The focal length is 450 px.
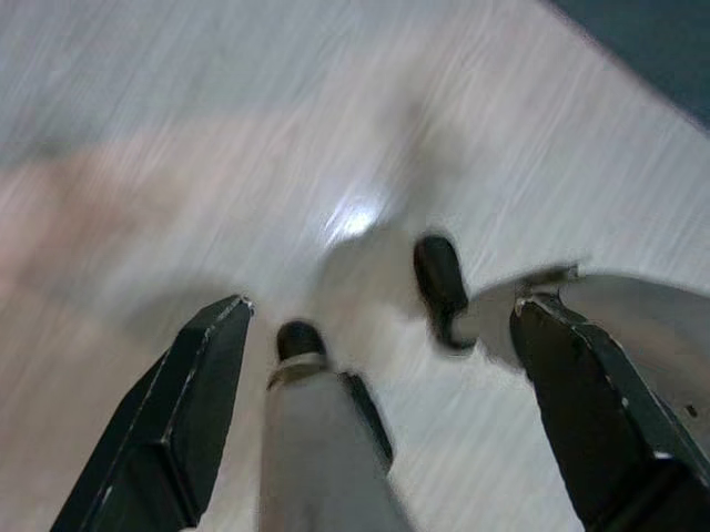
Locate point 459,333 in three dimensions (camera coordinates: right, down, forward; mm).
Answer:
(123, 83, 552)

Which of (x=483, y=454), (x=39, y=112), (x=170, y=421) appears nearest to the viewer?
(x=170, y=421)

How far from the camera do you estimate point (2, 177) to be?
1.792 ft

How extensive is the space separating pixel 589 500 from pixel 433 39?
671 mm

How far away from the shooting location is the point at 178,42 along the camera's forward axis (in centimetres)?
57.5

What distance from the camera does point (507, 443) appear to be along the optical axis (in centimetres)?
71.3

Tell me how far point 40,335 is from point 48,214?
0.15 metres

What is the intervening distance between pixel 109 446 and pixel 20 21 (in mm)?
687

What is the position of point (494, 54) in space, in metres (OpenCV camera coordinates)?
(0.198, -0.308, 0.659)

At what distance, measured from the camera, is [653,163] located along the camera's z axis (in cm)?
73.9

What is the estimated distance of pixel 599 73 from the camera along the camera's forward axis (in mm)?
699

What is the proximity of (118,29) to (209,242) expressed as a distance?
0.29 metres

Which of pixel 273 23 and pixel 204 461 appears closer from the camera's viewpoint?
pixel 204 461

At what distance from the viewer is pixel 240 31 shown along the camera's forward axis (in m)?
0.59

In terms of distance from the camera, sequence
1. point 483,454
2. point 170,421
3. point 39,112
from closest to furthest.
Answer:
point 170,421, point 39,112, point 483,454

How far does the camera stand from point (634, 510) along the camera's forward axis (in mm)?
70

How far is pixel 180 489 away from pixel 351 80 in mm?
621

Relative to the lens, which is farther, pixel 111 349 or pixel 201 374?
pixel 111 349

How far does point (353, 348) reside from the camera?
65.1cm

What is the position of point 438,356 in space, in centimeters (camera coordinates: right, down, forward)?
(12.0, 13.7, 68.1)

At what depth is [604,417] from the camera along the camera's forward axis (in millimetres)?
76

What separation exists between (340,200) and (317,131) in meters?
0.10
